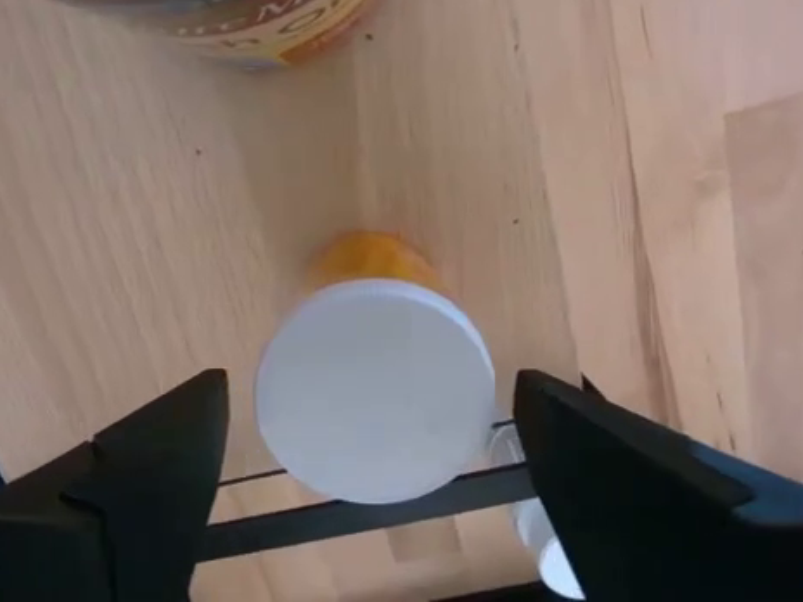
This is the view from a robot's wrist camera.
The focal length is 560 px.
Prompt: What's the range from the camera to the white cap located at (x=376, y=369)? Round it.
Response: 4in.

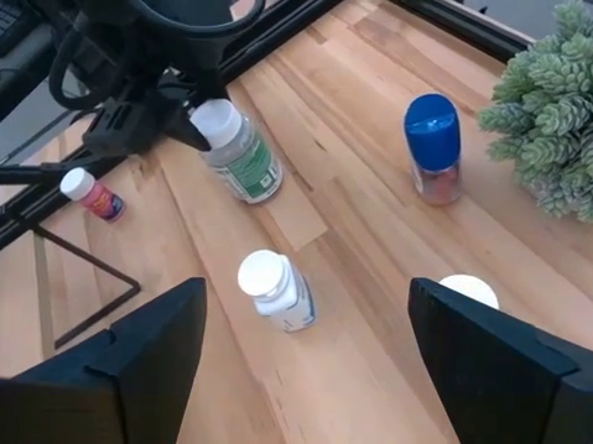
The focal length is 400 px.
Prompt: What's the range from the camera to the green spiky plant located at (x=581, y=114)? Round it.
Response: 9in.

